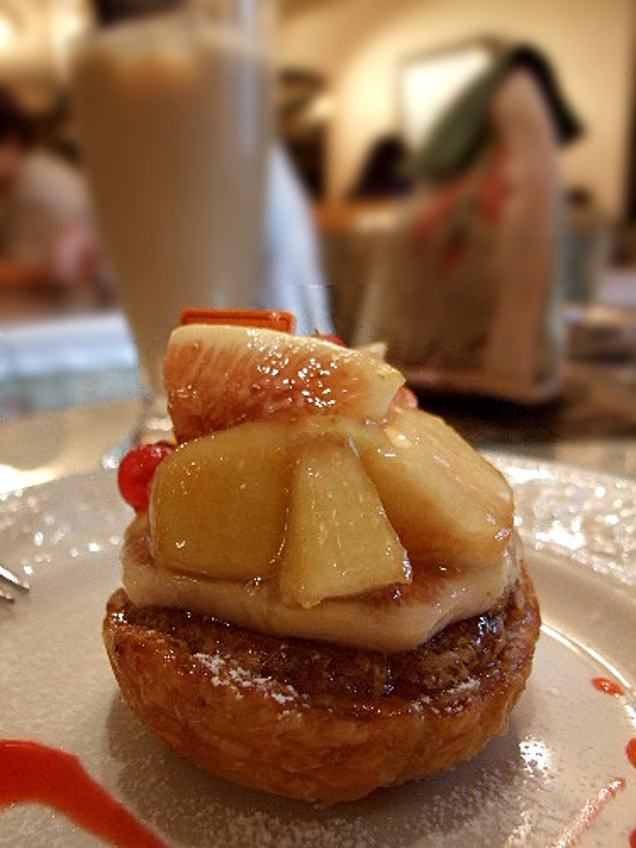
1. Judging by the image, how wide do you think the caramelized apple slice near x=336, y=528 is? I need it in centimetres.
Close to 1.7 centimeters.
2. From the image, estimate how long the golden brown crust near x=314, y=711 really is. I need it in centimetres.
Probably 6.9 centimeters.
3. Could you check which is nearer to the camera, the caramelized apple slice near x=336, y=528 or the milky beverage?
the caramelized apple slice
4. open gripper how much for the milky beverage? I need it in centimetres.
Around 6.0 centimeters across.
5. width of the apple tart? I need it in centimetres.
Looks like 7.6 centimeters.
